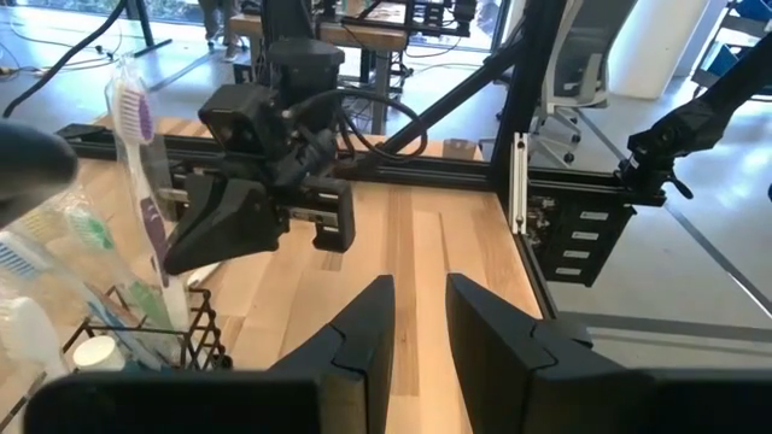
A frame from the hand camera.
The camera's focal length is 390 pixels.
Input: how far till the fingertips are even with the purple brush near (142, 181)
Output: approx. 0.11 m
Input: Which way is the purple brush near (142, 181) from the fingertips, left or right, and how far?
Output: left 0.15 m
